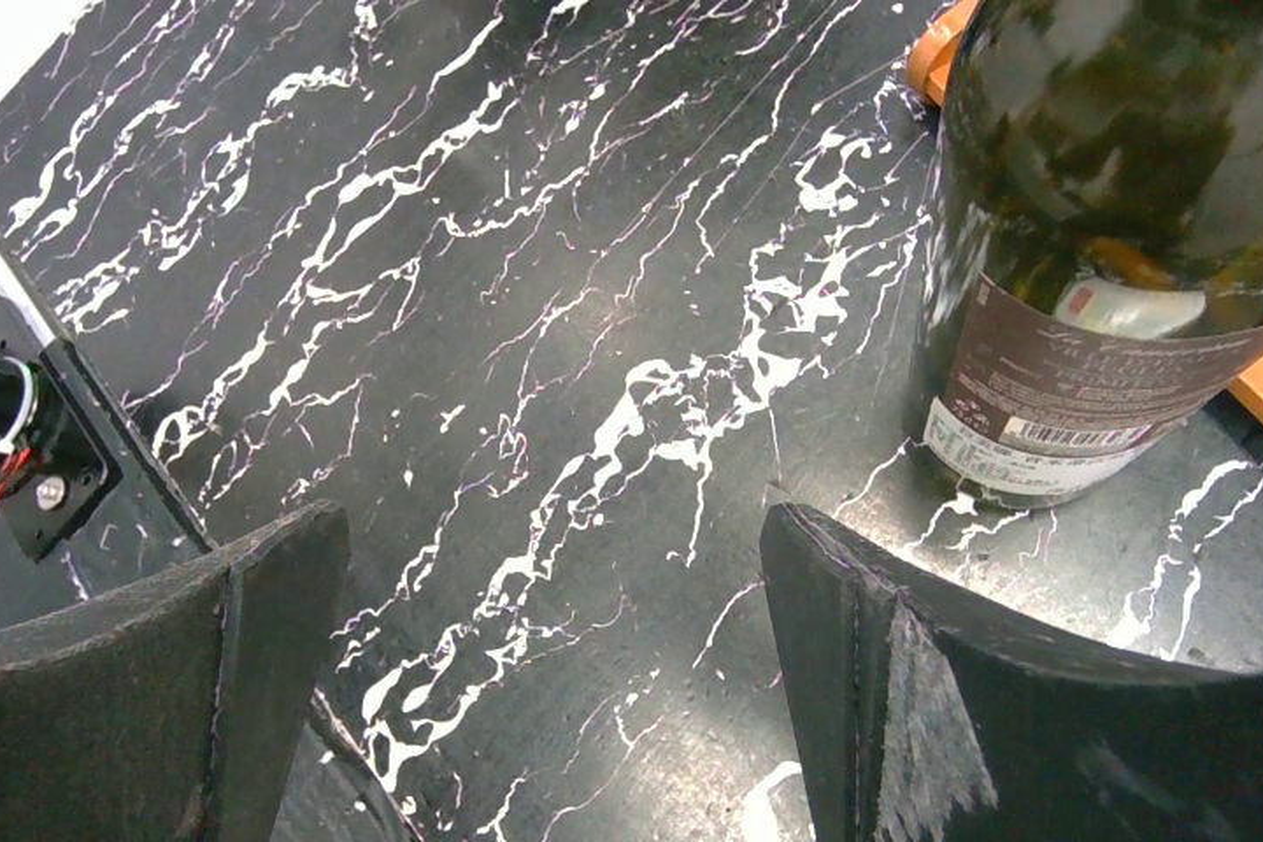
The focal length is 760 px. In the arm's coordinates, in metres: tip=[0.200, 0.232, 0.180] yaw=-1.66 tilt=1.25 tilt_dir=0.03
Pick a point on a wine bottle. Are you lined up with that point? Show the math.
Wine bottle: at (1134, 179)
Going straight down, the gripper lands at: (718, 612)
Error right in the image ≈ 0.101 m
Error up in the image ≈ 0.038 m
Image right, in the arm's axes = (cos(yaw), sin(yaw)) = (cos(-1.66), sin(-1.66)) = (-0.089, -0.996)
Image up, in the arm's axes = (-sin(yaw), cos(yaw)) = (0.996, -0.089)
Move = error right × image right + error up × image up = 0.101 × (-0.089, -0.996) + 0.038 × (0.996, -0.089) = (0.029, -0.104) m
Target = tip + move = (0.200, 0.232) + (0.029, -0.104) = (0.229, 0.128) m
Distance to move = √(0.029² + (-0.104)²) = 0.108 m
Lined up (within 0.02 m)? 0.108 ≥ 0.02, so no
